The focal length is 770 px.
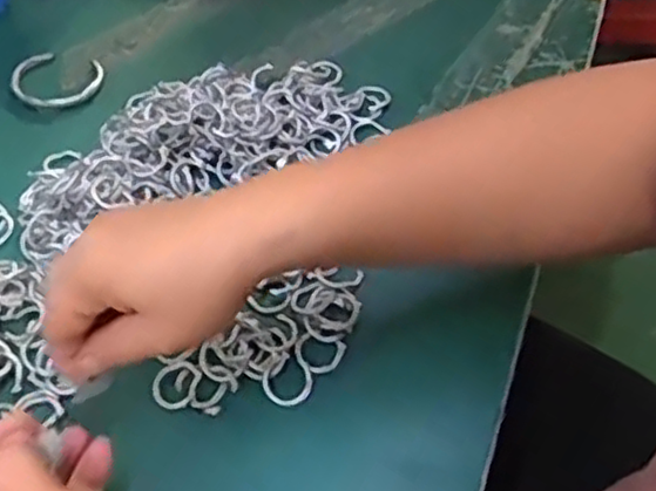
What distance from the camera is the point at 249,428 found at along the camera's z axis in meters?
0.392

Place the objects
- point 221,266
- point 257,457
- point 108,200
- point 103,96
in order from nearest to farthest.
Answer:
1. point 221,266
2. point 257,457
3. point 108,200
4. point 103,96

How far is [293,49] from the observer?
56.0 centimetres

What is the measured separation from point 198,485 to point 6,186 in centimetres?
24.1

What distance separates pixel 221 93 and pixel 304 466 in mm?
245

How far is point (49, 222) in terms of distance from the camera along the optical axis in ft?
1.494

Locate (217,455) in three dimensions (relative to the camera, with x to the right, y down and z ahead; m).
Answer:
(-0.054, 0.102, 0.382)

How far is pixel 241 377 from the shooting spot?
0.406m

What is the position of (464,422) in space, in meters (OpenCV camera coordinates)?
(0.068, 0.088, 0.397)

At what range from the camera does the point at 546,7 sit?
0.576m

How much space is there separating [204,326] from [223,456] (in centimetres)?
8.9

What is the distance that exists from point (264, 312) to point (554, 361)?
0.809 feet

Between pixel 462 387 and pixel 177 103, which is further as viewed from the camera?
pixel 177 103

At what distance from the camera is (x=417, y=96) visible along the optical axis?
52.9cm

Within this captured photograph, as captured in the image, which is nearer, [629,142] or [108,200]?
[629,142]

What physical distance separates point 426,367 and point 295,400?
0.072m

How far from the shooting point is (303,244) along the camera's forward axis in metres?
0.320

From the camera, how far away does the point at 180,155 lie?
1.599ft

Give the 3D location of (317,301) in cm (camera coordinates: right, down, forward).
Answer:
(-0.6, 3.1, 43.0)

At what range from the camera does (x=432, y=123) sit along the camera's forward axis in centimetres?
35.5

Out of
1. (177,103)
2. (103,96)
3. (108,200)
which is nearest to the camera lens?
(108,200)

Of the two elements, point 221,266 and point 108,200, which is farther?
point 108,200

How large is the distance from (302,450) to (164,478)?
0.067 m
